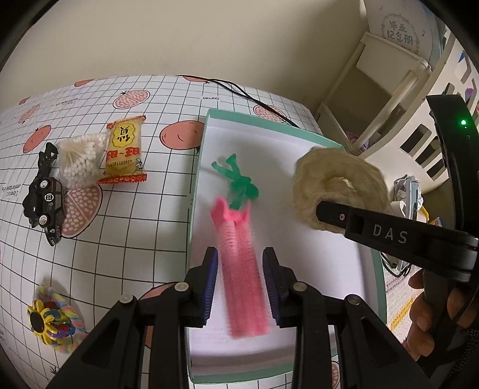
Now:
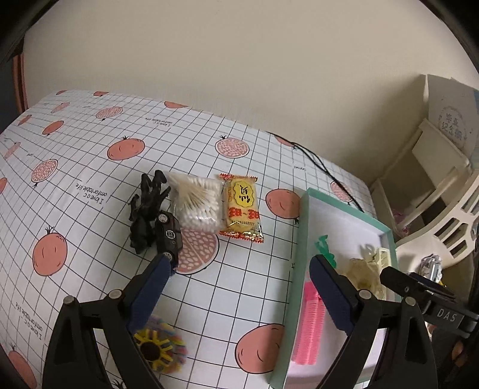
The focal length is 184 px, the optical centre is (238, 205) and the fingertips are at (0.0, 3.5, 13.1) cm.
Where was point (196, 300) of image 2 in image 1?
[82, 264]
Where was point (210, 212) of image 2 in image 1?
[85, 163]
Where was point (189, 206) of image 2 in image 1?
[69, 165]
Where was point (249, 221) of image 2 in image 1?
[125, 160]
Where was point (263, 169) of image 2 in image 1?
[163, 108]
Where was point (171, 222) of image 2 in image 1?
[52, 185]
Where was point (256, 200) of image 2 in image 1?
[138, 136]
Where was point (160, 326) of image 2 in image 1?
[51, 297]
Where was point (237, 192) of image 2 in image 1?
[116, 135]
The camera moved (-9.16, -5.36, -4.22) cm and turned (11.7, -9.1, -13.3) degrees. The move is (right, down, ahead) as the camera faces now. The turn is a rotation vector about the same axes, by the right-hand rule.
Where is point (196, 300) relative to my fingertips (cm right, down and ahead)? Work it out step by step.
In image 1: (82, 264)
Lens distortion: too large to triangulate
Depth ≈ 17.3 cm
Right of the camera ≈ -4.5 cm
Down from the camera ≈ 10.1 cm
From the fingertips = (right, down, depth) − fingertips = (-4.5, 10.1, 17.3) − (0.0, 3.5, 13.1) = (-4.5, 6.6, 4.2) cm
Between the fingers? no
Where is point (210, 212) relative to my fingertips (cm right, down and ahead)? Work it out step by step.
In image 1: (85, 163)
Lens distortion: too large to triangulate
Depth ≈ 21.4 cm
Right of the camera = (x − centre x) × depth ÷ focal length = (210 − 238) × 21.4 ÷ 184 = -3.3 cm
Down from the camera = (y − centre y) × depth ÷ focal length = (212 − 205) × 21.4 ÷ 184 = 0.8 cm
From the fingertips = (right, down, depth) − fingertips = (-3.3, 0.8, 21.4) − (0.0, 3.5, 13.1) = (-3.3, -2.7, 8.3) cm
Between the fingers? no
